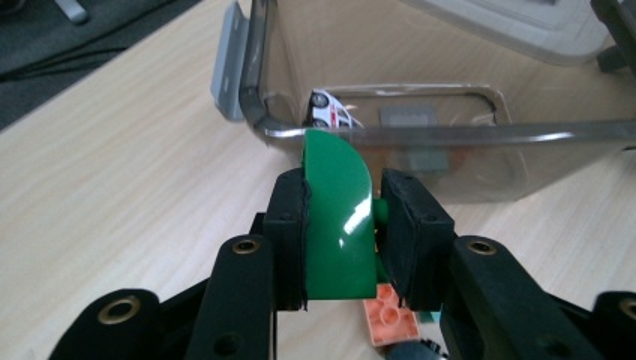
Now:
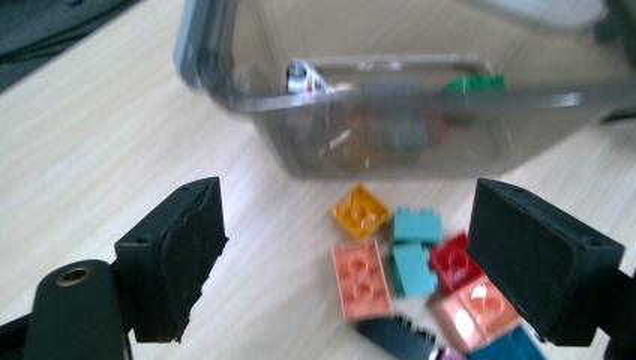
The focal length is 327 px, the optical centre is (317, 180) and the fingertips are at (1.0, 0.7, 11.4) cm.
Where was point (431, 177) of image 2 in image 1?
[450, 201]
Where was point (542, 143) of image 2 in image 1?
[557, 170]
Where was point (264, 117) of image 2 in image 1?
[295, 147]
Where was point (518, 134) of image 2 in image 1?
[532, 160]
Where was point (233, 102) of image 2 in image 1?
[268, 134]
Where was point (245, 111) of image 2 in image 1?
[279, 143]
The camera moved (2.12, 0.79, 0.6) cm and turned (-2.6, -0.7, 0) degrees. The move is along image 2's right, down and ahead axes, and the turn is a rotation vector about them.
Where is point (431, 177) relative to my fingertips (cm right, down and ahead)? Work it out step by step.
In image 1: (450, 201)
Lens distortion: small
Without the rotation = (450, 201) rotated by (2.6, 0.7, 0) degrees = (454, 186)
Disparity in x = 454 - 431 = 23 px
Pixels from centre = 454 - 317 = 137 px
Depth = (focal length * move right - pixels from centre * move ahead) / disparity = (327 * 2.12 - 137 * 0.6) / 23 = (693.24 - 82.2) / 23 = 611.04 / 23 = 26.6 cm
Right of the camera = (x - centre x) * depth / focal length = (431 - 317) * 26.6 / 327 = 9.3 cm
Down from the camera = (y - centre y) * depth / focal length = (177 - 180) * 26.6 / 327 = -0.2 cm
From the fingertips = (right, down, depth) - fingertips = (9.3, -0.2, 26.6) - (1.0, 0.7, 11.4) = (8.3, -0.9, 15.2) cm
Between the fingers? no
